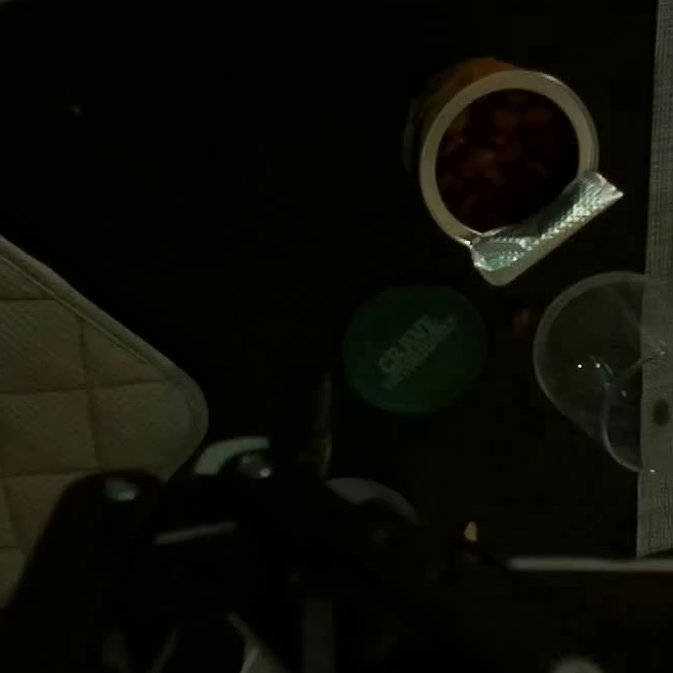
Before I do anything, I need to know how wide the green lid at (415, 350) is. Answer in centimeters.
8.8 centimeters.
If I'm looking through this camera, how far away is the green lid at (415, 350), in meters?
0.448 meters.
